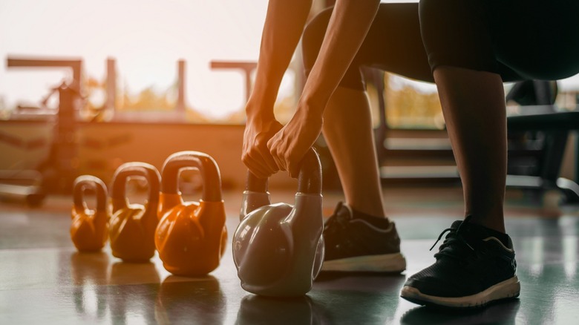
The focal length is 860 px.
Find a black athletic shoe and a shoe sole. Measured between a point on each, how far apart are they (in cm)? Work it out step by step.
Black athletic shoe: pixel (466, 270), depth ~ 167.5 cm
Shoe sole: pixel (465, 300), depth ~ 163.9 cm
Gap across the image ~ 5.4 cm
Depth gap = 167.5 - 163.9 = 3.6 cm
Total distance = sqrt(gap across the image**2 + depth gap**2) = sqrt(5.4**2 + 3.6**2) = 6.5 cm
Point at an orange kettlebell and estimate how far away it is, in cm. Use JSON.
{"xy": [191, 220], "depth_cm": 193.0}
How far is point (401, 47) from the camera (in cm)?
199.8
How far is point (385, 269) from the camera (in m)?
2.032
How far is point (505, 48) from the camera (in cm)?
173.9
